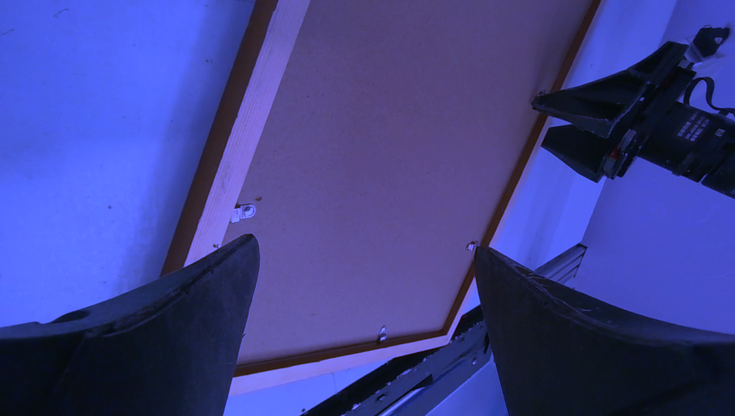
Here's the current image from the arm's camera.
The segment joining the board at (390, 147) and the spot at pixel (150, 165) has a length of 14.6 centimeters.
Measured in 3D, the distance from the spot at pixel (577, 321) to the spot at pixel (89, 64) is 18.0 centimeters.
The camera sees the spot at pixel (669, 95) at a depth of 32.2 centimeters.
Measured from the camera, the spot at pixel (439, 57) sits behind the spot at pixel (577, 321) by 18.2 centimeters.
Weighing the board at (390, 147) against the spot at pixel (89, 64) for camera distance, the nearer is the spot at pixel (89, 64).
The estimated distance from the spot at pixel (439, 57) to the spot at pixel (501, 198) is 20.5 centimeters.
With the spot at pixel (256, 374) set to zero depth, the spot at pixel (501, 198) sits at 17.5 centimeters.
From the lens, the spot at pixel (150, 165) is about 16.7 centimeters away.
